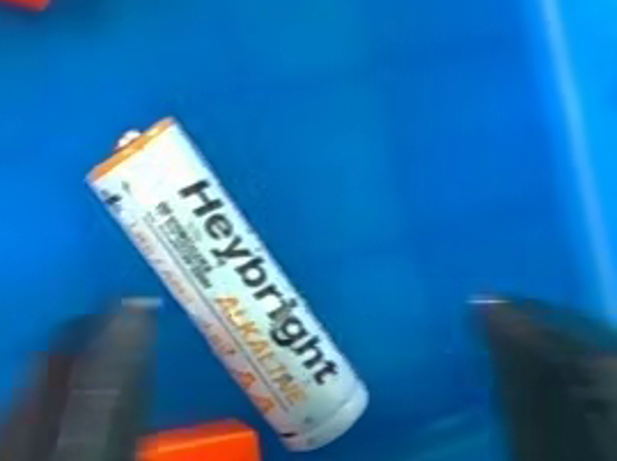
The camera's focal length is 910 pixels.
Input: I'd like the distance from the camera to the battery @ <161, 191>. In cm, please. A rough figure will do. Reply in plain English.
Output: Relative to the camera, the battery @ <161, 191> sits at a depth of 13 cm.
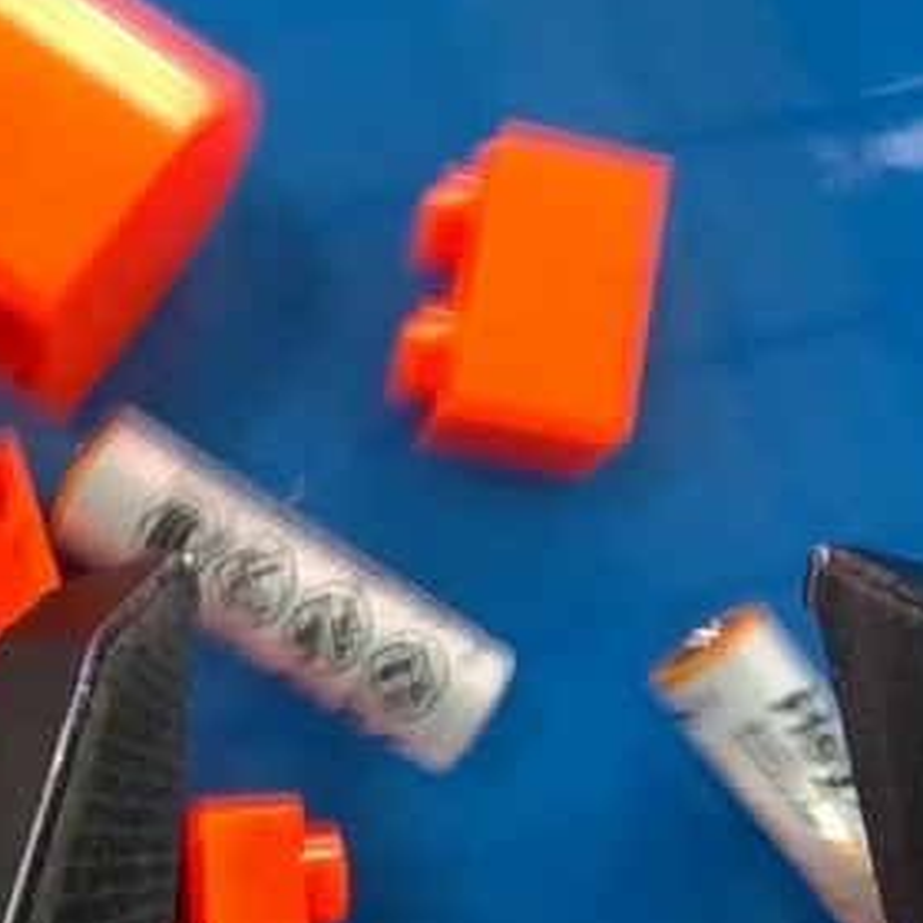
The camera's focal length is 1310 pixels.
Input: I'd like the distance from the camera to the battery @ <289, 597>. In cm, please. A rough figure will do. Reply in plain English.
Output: Relative to the camera, the battery @ <289, 597> sits at a depth of 13 cm.
